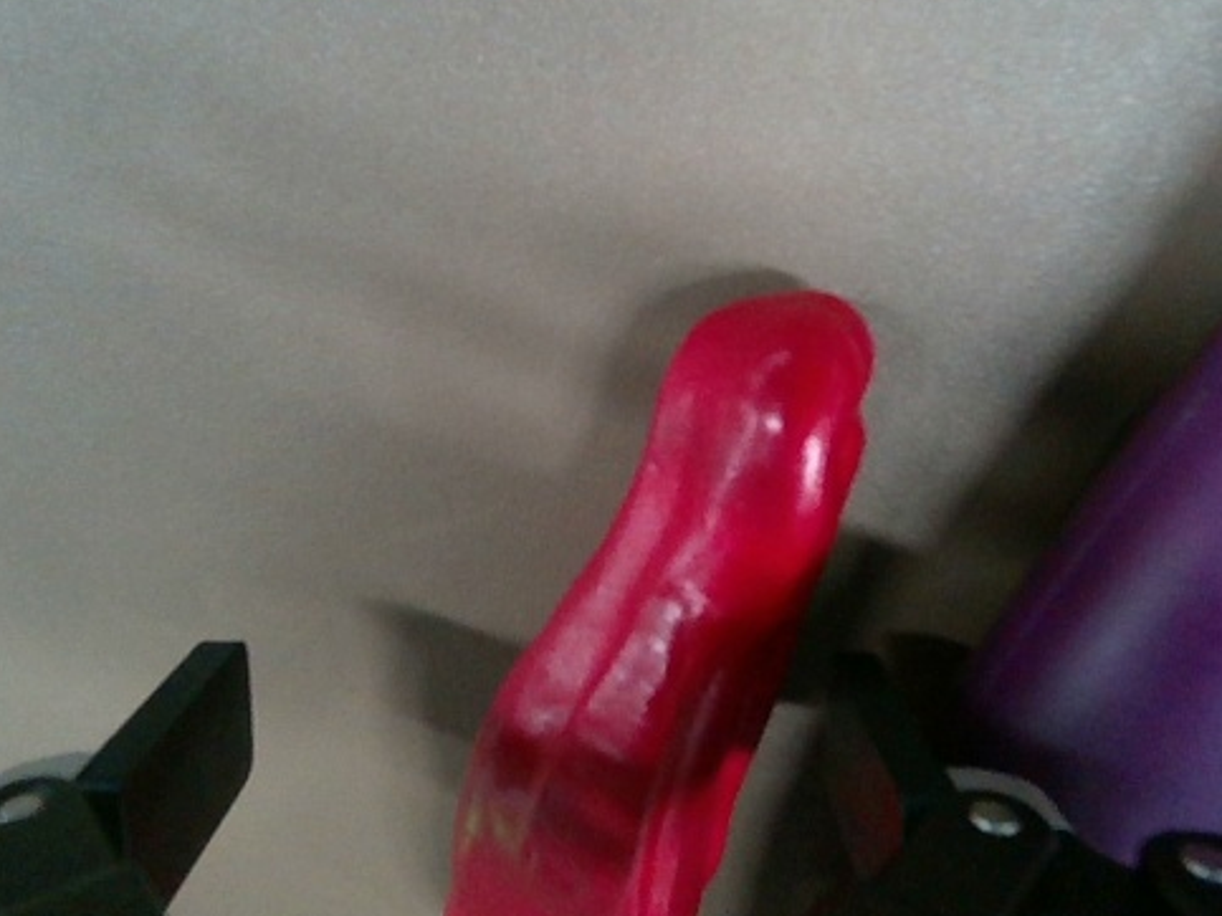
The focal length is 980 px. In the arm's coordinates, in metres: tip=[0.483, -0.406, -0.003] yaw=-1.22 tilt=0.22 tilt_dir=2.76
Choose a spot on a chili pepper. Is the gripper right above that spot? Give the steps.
Chili pepper: at (671, 659)
Where the gripper would land: (541, 708)
Error right in the picture ~ 0.024 m
Error up in the picture ~ 0.032 m
Picture right, in the arm's axes = (cos(yaw), sin(yaw)) = (cos(-1.22), sin(-1.22)) = (0.344, -0.939)
Picture up, in the arm's axes = (-sin(yaw), cos(yaw)) = (0.939, 0.344)
Move = error right * picture right + error up * picture up = 0.024 * (0.344, -0.939) + 0.032 * (0.939, 0.344) = (0.038, -0.012) m
Target = tip + move = (0.483, -0.406) + (0.038, -0.012) = (0.521, -0.418) m
Distance to move = sqrt(0.038**2 + (-0.012)**2) = 0.040 m
Lined up (within 0.02 m)? 0.040 >= 0.02, so no
